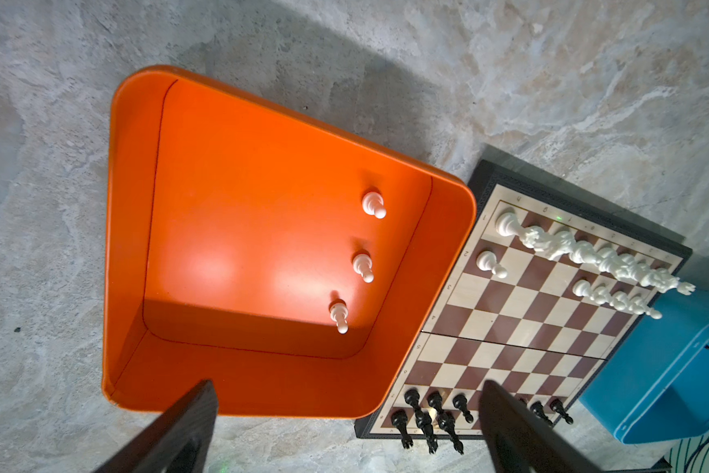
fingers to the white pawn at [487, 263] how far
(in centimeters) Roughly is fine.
Something like 18 cm.
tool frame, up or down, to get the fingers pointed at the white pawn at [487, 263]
Move down.
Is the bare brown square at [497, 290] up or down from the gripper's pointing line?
It's down in the gripper's frame.
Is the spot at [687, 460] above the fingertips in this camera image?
No.
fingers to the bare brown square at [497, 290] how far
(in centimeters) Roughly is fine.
Something like 21 cm.
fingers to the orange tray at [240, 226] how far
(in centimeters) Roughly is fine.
Something like 13 cm.
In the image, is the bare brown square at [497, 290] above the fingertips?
Yes.
